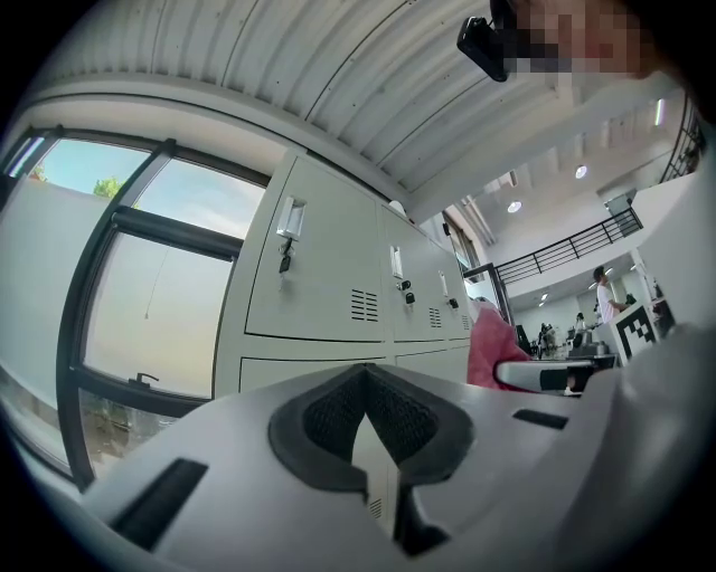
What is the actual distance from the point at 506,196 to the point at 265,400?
5597mm

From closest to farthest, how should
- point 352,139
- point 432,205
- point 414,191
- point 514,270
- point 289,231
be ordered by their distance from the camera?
1. point 289,231
2. point 352,139
3. point 432,205
4. point 414,191
5. point 514,270

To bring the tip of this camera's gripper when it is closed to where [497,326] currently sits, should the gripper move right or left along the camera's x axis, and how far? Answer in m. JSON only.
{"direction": "right", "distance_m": 0.146}

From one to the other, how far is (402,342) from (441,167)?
1.733 m

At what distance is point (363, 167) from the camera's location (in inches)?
49.11

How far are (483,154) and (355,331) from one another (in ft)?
5.900

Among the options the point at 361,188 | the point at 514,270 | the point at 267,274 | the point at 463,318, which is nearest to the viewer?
the point at 267,274

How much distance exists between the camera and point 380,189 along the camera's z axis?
1466 mm

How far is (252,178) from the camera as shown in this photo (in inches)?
40.26

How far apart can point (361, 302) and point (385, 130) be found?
1.481 meters

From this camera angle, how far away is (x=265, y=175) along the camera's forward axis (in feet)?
3.554

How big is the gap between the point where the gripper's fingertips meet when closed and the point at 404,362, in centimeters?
29.4

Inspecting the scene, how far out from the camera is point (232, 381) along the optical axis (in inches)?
6.47

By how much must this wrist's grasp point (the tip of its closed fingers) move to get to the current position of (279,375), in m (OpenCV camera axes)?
(-0.119, 0.074, 0.094)

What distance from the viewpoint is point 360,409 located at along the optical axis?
0.095 metres

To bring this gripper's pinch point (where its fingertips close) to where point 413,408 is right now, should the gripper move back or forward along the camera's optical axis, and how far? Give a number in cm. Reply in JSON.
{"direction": "back", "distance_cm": 4.4}

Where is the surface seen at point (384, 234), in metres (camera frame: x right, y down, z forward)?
(0.071, -0.145, 0.472)

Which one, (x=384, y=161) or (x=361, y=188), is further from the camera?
(x=384, y=161)

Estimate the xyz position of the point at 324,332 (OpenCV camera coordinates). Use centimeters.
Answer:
(-5.7, 7.9, 26.9)

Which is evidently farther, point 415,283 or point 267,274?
point 415,283

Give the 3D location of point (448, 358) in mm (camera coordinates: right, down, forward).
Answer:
(288, 241, 489)

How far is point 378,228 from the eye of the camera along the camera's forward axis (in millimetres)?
463

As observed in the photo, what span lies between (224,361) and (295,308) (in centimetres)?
12.4

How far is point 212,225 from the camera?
0.779 m

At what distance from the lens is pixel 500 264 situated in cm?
400.5

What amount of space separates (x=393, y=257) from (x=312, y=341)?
1.029 ft

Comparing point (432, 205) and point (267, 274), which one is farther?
point (432, 205)
